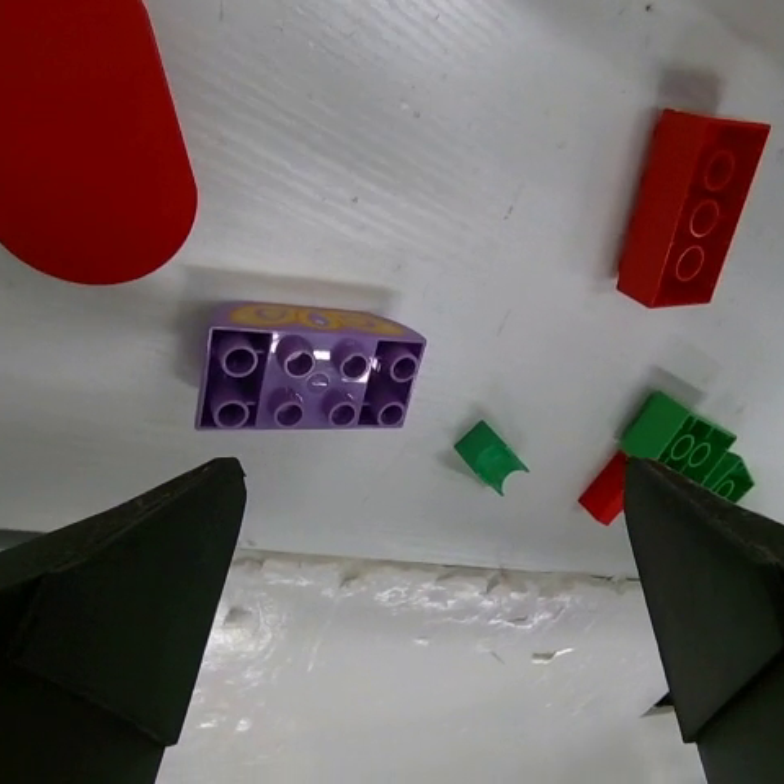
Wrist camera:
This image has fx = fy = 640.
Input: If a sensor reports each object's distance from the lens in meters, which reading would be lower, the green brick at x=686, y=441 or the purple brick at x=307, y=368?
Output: the purple brick
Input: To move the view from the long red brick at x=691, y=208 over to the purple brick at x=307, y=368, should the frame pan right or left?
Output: left
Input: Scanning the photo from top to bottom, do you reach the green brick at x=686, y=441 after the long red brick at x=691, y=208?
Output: yes
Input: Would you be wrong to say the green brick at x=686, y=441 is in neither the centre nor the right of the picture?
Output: yes
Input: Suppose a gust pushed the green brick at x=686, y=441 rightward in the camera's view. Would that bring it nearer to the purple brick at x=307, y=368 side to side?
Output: no
